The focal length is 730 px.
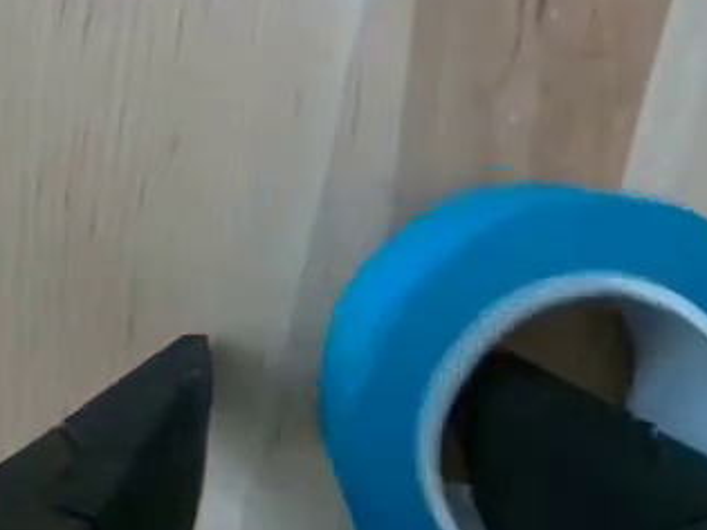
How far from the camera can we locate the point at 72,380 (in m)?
0.105

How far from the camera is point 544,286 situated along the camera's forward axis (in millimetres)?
83

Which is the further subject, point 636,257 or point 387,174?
point 387,174

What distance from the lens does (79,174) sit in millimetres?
101

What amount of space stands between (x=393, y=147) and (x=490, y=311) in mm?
37

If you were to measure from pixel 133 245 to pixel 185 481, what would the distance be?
36 millimetres

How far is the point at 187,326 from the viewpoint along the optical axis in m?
0.107

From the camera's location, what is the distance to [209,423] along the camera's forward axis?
4.13 inches

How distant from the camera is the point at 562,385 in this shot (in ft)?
0.302

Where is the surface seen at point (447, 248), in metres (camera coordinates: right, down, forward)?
(0.010, -0.002, 0.083)

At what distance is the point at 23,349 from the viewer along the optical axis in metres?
0.102

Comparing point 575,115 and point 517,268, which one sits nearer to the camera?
point 517,268

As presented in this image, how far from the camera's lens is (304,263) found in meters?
0.109

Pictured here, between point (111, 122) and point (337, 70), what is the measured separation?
0.034 meters

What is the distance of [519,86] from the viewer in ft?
0.366

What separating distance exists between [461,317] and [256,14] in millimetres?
53

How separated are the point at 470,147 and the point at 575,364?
3.8cm

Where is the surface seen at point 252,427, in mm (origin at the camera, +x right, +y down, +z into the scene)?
(-16, 25, 111)

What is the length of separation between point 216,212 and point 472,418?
0.046 m

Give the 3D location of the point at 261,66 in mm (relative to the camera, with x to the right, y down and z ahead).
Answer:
(-13, -29, 104)
